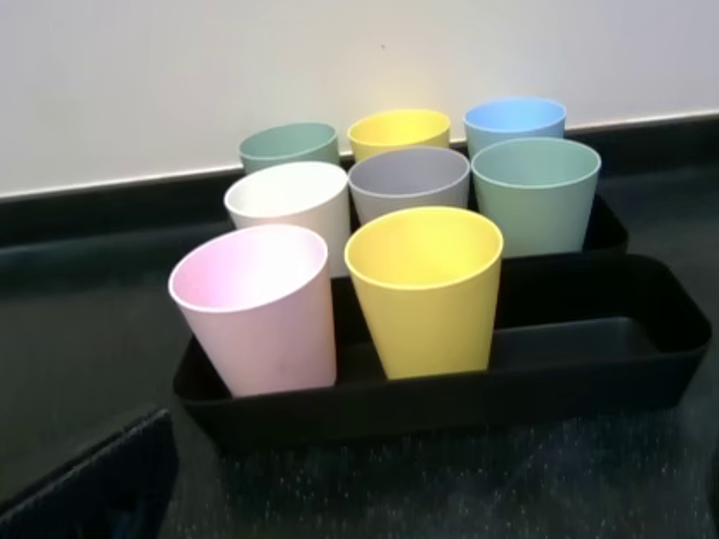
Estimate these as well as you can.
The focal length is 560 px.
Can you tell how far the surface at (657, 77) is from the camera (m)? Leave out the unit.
0.443
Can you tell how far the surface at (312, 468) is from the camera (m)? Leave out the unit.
0.280
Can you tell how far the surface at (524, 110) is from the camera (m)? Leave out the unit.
0.424
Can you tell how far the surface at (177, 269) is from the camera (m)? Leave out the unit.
0.274
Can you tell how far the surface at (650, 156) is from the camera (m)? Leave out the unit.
0.462
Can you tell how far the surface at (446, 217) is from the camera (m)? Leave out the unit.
0.289
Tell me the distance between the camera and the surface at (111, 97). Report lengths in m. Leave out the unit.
0.485
